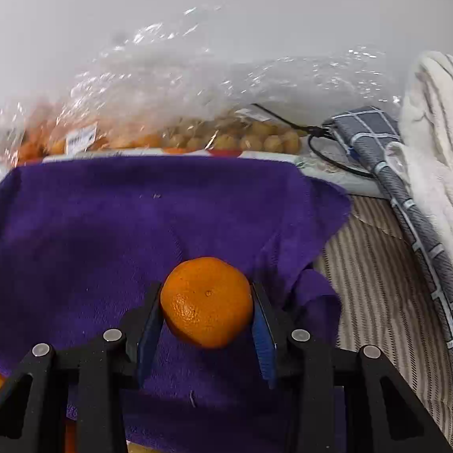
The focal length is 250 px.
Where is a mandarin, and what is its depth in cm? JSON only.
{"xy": [207, 301], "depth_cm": 9.5}
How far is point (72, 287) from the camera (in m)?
0.164
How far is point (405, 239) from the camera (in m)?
0.176
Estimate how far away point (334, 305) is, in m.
0.112
